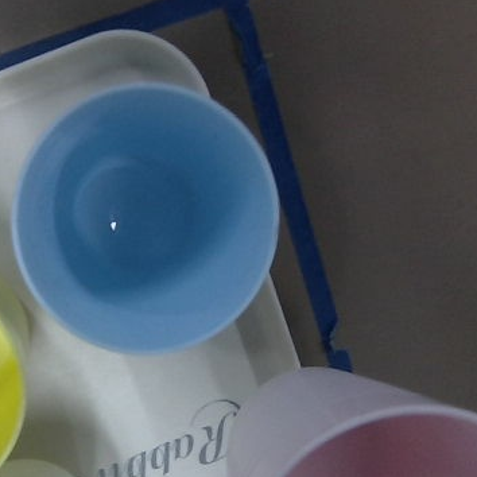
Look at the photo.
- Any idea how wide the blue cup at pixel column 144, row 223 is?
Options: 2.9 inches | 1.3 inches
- 2.9 inches
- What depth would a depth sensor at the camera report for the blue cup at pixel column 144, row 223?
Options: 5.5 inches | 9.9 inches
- 9.9 inches
